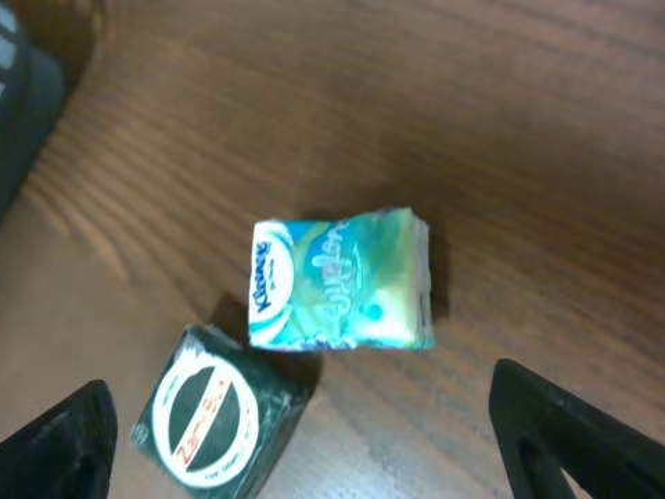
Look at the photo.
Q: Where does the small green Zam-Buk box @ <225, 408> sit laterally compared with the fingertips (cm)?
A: Left: 2.8 centimetres.
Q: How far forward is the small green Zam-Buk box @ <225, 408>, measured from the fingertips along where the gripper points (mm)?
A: 77 millimetres.
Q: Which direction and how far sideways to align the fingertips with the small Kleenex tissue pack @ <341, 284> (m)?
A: Right: 0.020 metres.
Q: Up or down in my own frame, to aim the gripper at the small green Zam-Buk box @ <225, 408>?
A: Down.
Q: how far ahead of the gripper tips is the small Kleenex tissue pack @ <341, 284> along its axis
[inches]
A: 3.2 inches.
